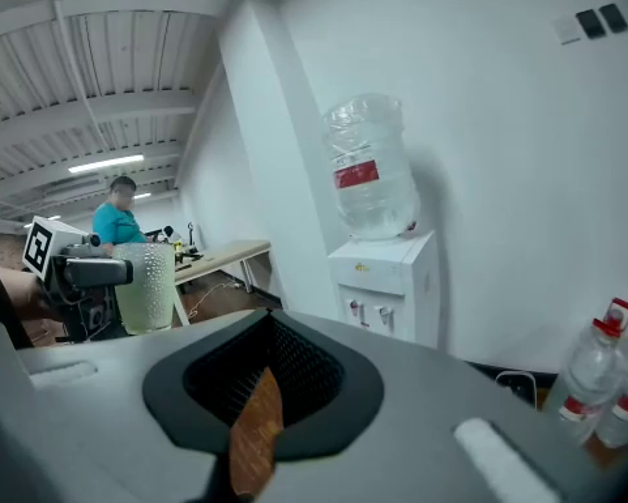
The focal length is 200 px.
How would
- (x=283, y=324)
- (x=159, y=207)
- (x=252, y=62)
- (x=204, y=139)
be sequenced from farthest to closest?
(x=159, y=207)
(x=204, y=139)
(x=252, y=62)
(x=283, y=324)

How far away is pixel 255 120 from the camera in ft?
3.40

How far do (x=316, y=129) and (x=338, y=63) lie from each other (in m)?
0.40

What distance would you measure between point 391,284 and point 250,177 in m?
1.67

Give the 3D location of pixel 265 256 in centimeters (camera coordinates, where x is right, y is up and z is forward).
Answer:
(-48.7, -6.0, 198.1)

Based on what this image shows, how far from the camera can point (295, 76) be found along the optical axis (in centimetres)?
86.7

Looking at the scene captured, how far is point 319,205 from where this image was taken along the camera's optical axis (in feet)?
3.17

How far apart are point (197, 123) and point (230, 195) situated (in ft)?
4.43

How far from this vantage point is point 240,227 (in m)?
2.26

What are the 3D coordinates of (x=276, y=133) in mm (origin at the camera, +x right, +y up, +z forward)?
(-194, 650, 957)

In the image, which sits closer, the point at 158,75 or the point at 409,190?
the point at 409,190

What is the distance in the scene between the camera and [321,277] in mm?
1114

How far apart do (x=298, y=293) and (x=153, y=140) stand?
386.3 centimetres

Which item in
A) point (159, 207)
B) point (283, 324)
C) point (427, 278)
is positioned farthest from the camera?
point (159, 207)

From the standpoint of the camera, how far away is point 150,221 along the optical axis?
12.071 ft

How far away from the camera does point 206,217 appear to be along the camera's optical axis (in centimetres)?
309.6

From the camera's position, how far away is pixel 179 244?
9.362 ft

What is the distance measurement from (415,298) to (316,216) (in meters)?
0.58

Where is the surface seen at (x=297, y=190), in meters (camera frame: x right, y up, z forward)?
(-0.084, 0.323, 1.007)

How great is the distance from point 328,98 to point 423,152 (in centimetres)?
60.1

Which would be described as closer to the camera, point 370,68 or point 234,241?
point 370,68

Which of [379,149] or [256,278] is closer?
[379,149]

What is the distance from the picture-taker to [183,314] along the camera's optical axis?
4.244 ft
